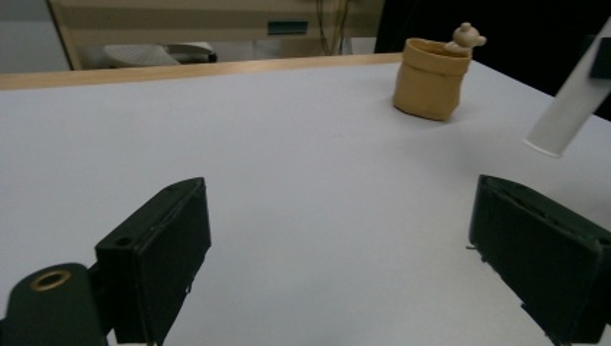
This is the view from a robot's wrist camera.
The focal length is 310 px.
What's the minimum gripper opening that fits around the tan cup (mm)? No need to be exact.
70 mm
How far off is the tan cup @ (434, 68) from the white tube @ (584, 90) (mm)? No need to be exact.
165 mm
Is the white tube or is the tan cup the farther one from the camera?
the tan cup
